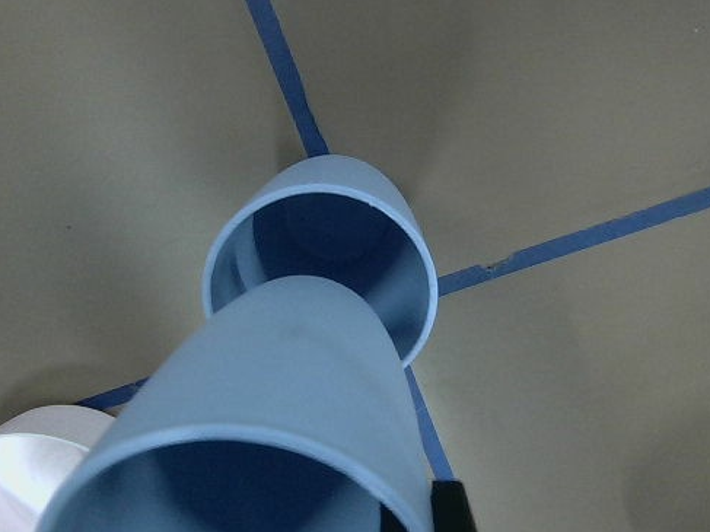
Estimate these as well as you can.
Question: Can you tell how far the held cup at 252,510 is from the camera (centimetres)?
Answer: 19 centimetres

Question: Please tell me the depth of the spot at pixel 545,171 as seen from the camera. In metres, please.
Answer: 0.31 metres

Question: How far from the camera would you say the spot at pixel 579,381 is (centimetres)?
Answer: 35 centimetres

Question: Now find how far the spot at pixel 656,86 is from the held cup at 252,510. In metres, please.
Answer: 0.24 metres

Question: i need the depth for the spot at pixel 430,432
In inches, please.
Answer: 14 inches

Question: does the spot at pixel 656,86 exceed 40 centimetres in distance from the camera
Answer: no

